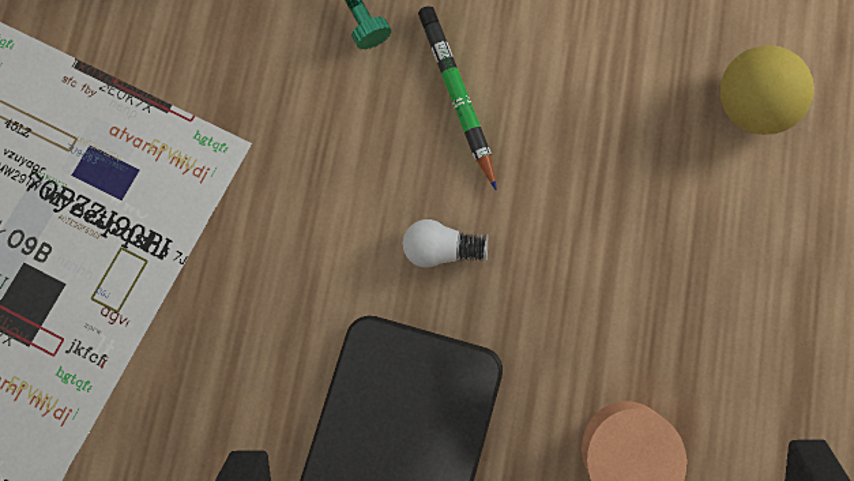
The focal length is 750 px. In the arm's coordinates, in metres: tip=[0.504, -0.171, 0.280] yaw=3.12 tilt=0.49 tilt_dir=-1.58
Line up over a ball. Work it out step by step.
Ball: pixel (767, 90)
Spot straight below the gripper: (522, 381)
Gap right in the image: about 0.113 m
Gap up in the image: about 0.128 m
Image right, in the arm's axes = (cos(yaw), sin(yaw)) = (cos(3.12), sin(3.12)) = (-1.000, 0.022)
Image up, in the arm's axes = (-sin(yaw), cos(yaw)) = (-0.022, -1.000)
Move = gap right * image right + gap up * image up = 0.113 * (-1.000, 0.022) + 0.128 * (-0.022, -1.000) = (-0.116, -0.126) m
New position = tip + move = (0.504, -0.171) + (-0.116, -0.126) = (0.388, -0.297) m
Length of the move = sqrt((-0.116)^2 + (-0.126)^2) = 0.171 m
Already lined up (within 0.02 m)? 0.171 >= 0.02, so no
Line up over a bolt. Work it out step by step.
Bolt: pixel (368, 26)
Spot straight below the gripper: (522, 381)
Gap right in the image: about -0.074 m
Gap up in the image: about 0.170 m
Image right, in the arm's axes = (cos(yaw), sin(yaw)) = (cos(3.12), sin(3.12)) = (-1.000, 0.022)
Image up, in the arm's axes = (-sin(yaw), cos(yaw)) = (-0.022, -1.000)
Move = gap right * image right + gap up * image up = -0.074 * (-1.000, 0.022) + 0.170 * (-0.022, -1.000) = (0.070, -0.172) m
New position = tip + move = (0.504, -0.171) + (0.070, -0.172) = (0.574, -0.343) m
Length of the move = sqrt(0.070^2 + (-0.172)^2) = 0.186 m
Already lined up (within 0.02 m)? 0.186 >= 0.02, so no
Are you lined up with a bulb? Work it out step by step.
Bulb: pixel (441, 244)
Spot straight below the gripper: (522, 381)
Gap right in the image: about -0.036 m
Gap up in the image: about 0.063 m
Image right, in the arm's axes = (cos(yaw), sin(yaw)) = (cos(3.12), sin(3.12)) = (-1.000, 0.022)
Image up, in the arm's axes = (-sin(yaw), cos(yaw)) = (-0.022, -1.000)
Move = gap right * image right + gap up * image up = -0.036 * (-1.000, 0.022) + 0.063 * (-0.022, -1.000) = (0.035, -0.064) m
New position = tip + move = (0.504, -0.171) + (0.035, -0.064) = (0.539, -0.235) m
Length of the move = sqrt(0.035^2 + (-0.064)^2) = 0.073 m
Lined up (within 0.02 m)? 0.073 >= 0.02, so no
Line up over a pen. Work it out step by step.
Pen: pixel (456, 91)
Spot straight below the gripper: (522, 381)
Gap right in the image: about -0.031 m
Gap up in the image: about 0.139 m
Image right, in the arm's axes = (cos(yaw), sin(yaw)) = (cos(3.12), sin(3.12)) = (-1.000, 0.022)
Image up, in the arm's axes = (-sin(yaw), cos(yaw)) = (-0.022, -1.000)
Move = gap right * image right + gap up * image up = -0.031 * (-1.000, 0.022) + 0.139 * (-0.022, -1.000) = (0.028, -0.140) m
New position = tip + move = (0.504, -0.171) + (0.028, -0.140) = (0.532, -0.311) m
Length of the move = sqrt(0.028^2 + (-0.140)^2) = 0.143 m
Already lined up (within 0.02 m)? 0.143 >= 0.02, so no
